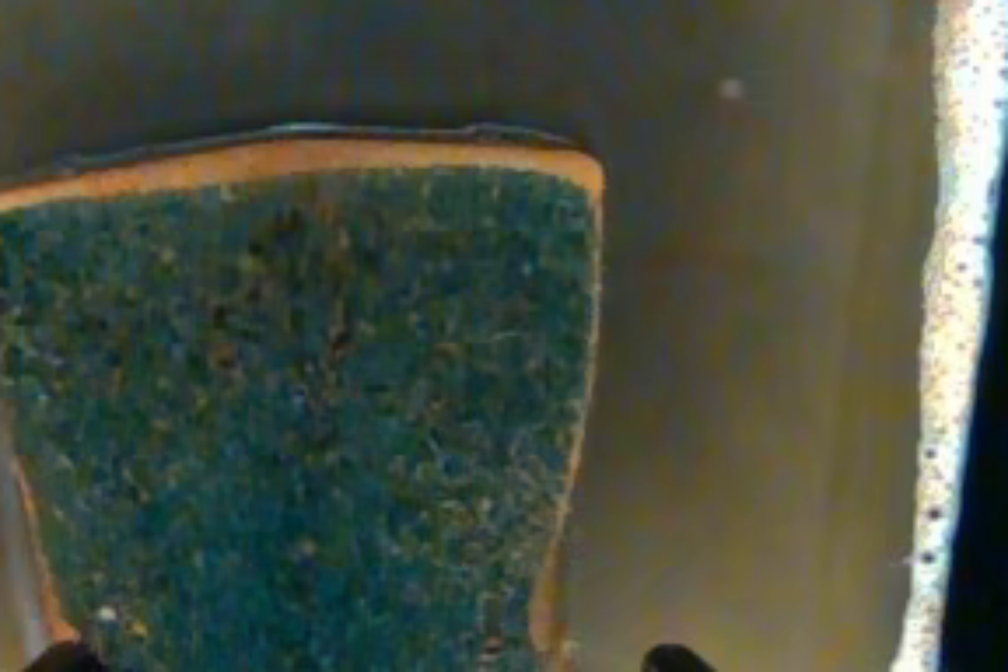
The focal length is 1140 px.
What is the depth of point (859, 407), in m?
0.121
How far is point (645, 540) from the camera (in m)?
0.121
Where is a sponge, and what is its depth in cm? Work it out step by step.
Location: (285, 313)
Edge pixels: (33, 532), (558, 532)
Span in the image = 558 − 33 = 525 px
True span ≈ 4.1 cm
Depth = focal length × true span ÷ span in the image = 1140 × 4.1 ÷ 525 = 8.9 cm
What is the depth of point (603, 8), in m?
0.115
